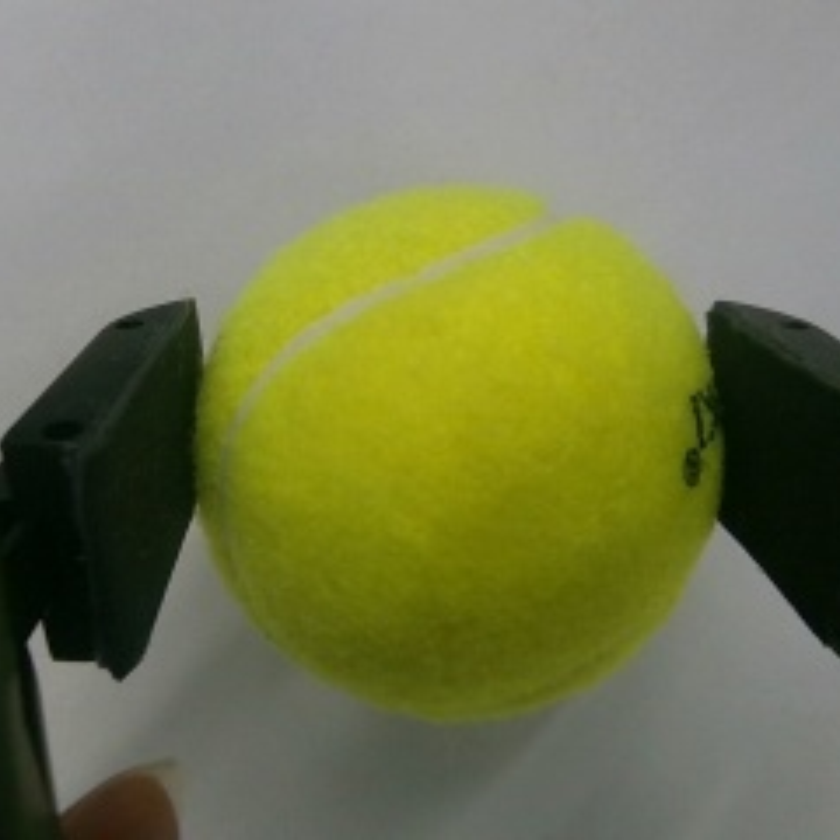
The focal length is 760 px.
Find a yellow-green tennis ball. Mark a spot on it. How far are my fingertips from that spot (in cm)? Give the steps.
Where the fingertips would meet: pixel (436, 387), depth ≈ 10.8 cm
Yellow-green tennis ball: pixel (460, 449), depth ≈ 6.8 cm
Ahead = object depth - fingertip depth = 6.8 - 10.8 = -4.0 cm
Right of the fingertips ≈ 0.0 cm
Down from the fingertips ≈ 0.7 cm
Distance = √(ahead² + right² + down²) = √((-4.0)² + 0.0² + 0.7²) = 4.1 cm
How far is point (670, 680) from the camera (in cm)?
13.4
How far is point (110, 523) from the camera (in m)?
0.075
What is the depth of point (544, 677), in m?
0.079
